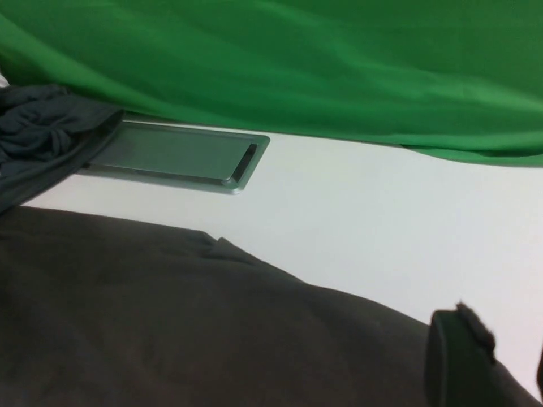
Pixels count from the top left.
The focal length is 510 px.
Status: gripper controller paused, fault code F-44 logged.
**Question:** Checking: how far is the bare desktop located at (393,215) from my camera right now?
**Answer:** That's 21.0 inches.

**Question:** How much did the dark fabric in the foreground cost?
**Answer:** The photo can't show what the fabric cost.

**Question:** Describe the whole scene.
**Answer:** A white tabletop stands in front of a bright green cloth backdrop. A large dark cloth is spread across the front, and a bunched-up dark cloth lies at the left beside a flat, grayish rectangular object with a black strip. Part of a dark gripper shows at the lower right.

**Question:** Depth estimate for the spot at (44,68), please.
**Answer:** I'd say 29.0 inches.

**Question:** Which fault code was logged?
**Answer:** Fault code F-44

**Question:** Answer this for the image: the spot at (189,219) closer to the camera than the spot at (65,73)? Yes or no?
**Answer:** Yes.

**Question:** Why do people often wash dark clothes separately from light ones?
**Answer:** Dye from dark clothes can run and stain the lighter ones.

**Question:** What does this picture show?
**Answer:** It shows dark cloths and a flat, grayish rectangular object on a white table with a green backdrop behind it.

